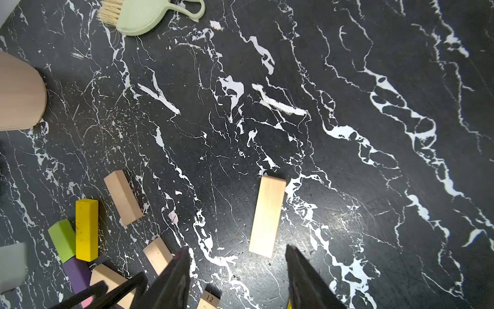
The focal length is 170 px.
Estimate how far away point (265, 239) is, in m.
0.210
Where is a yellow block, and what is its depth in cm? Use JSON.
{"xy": [86, 206], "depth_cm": 27.4}
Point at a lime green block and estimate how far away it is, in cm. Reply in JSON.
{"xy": [60, 232], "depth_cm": 29.0}
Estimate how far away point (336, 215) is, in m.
0.204
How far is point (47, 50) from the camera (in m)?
0.297
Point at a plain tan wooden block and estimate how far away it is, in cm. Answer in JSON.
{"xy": [271, 189], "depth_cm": 20.5}
